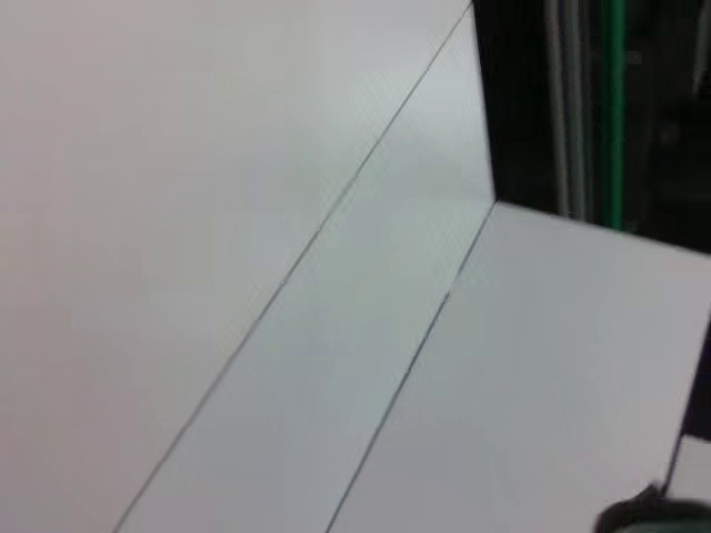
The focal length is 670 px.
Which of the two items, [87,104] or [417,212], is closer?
[87,104]

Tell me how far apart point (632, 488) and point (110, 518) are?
63.7cm

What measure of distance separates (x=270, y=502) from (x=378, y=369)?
238 mm

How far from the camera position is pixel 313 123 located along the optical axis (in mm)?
668

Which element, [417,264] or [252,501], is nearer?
[252,501]

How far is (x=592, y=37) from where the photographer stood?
1.833m

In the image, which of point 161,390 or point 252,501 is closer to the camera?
point 161,390

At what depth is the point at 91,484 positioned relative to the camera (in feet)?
1.710

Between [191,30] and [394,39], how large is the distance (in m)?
0.317

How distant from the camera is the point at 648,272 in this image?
1032mm

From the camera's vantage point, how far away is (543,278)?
3.461 ft

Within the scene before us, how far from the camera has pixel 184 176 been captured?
53.5cm

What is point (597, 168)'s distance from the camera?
207.7 centimetres

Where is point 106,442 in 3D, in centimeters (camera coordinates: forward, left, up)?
(52.4, 18.6, -13.3)

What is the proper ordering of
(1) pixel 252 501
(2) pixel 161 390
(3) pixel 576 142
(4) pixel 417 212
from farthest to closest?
(3) pixel 576 142, (4) pixel 417 212, (1) pixel 252 501, (2) pixel 161 390

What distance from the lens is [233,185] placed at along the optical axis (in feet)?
1.918

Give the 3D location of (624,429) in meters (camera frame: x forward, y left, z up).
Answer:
(0.906, -0.367, -0.212)

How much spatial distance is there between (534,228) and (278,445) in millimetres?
593

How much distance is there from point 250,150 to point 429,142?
361 millimetres

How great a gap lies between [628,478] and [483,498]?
18.4cm

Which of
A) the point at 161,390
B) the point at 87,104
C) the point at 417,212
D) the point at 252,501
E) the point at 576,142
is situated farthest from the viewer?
the point at 576,142

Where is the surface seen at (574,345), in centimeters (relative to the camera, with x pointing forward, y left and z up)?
(98.3, -32.7, -11.1)

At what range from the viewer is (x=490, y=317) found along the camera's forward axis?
1.029 metres
